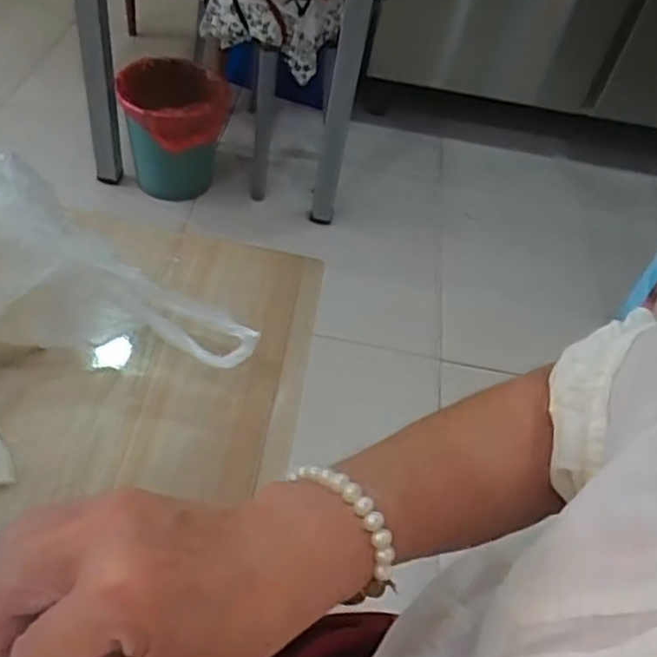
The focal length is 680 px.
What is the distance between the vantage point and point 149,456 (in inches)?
13.03

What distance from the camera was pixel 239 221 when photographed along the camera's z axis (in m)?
1.623

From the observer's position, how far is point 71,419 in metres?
0.340

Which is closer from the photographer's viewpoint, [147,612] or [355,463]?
[147,612]

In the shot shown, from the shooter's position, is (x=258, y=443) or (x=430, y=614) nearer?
(x=258, y=443)

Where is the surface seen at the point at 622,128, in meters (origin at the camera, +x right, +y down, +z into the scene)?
(0.867, -0.595, 2.060)

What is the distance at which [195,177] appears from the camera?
1.543 meters

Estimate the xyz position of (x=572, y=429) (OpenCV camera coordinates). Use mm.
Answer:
(113, 47, 330)

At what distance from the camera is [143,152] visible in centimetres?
147.2

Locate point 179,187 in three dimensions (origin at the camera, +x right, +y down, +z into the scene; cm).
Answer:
(-34.8, -32.7, 154.8)

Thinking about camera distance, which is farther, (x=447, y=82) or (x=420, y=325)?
(x=447, y=82)

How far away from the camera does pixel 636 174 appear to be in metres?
2.102

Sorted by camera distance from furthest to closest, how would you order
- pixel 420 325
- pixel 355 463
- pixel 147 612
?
pixel 420 325
pixel 355 463
pixel 147 612

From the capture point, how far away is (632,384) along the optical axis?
1.004 ft

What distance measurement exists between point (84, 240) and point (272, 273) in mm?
129

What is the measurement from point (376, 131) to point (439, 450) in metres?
1.661

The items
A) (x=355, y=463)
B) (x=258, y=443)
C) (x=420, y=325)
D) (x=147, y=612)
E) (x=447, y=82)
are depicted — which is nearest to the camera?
(x=147, y=612)

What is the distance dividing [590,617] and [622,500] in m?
0.043

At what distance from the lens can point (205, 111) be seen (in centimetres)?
138.7

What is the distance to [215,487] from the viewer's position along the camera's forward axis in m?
0.326

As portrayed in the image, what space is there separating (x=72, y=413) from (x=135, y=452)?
1.64 inches

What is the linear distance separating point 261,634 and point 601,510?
0.433 ft

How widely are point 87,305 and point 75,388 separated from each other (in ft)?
0.161
